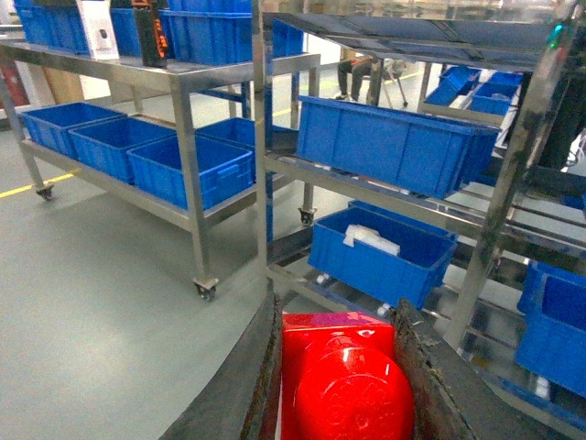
(1) I want to know how far pixel column 45, row 142 is from the camera. Measure in millimetres. Just the number.
Solution: 1932
(2) Work out how far the shelf near column 385, row 195 is from the camera's viewpoint. Measure in millimetres. Just the number.
Solution: 892
(3) Has pixel column 333, row 142 got more than 2100 millimeters of space between it and the camera?
Solution: no
(4) what depth is pixel column 532, row 278 at
Measure in millimetres. Just the number.
Solution: 1220
(5) what is distance of the red block near column 344, row 380 to the camera
Measure in millimetres. Just the number.
Solution: 74
(6) does pixel column 325, row 304 sit closer to the lens than pixel column 24, row 145 does
Solution: yes
